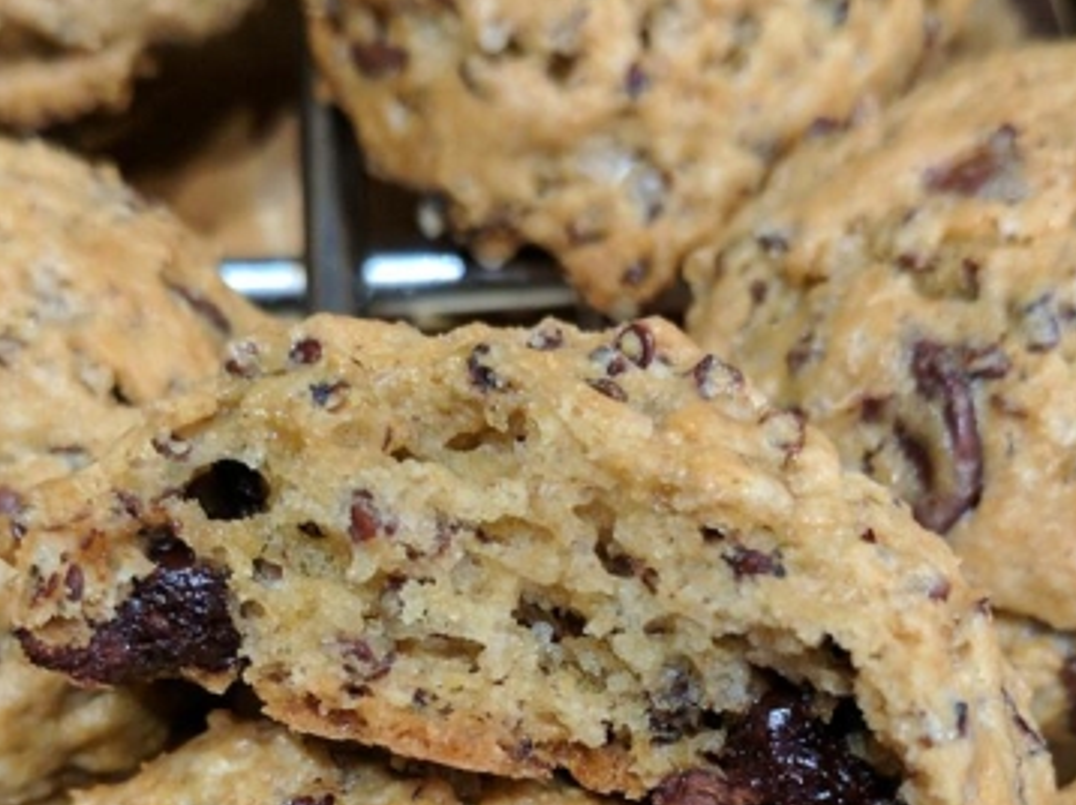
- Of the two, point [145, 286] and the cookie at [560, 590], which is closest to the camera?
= cookie at [560, 590]
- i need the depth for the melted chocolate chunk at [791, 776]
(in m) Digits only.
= 0.166
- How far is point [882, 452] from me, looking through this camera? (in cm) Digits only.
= 18.6
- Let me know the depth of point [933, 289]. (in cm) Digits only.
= 18.8
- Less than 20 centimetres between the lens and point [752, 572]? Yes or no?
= Yes.
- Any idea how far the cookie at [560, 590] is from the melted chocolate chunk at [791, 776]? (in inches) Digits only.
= 0.7
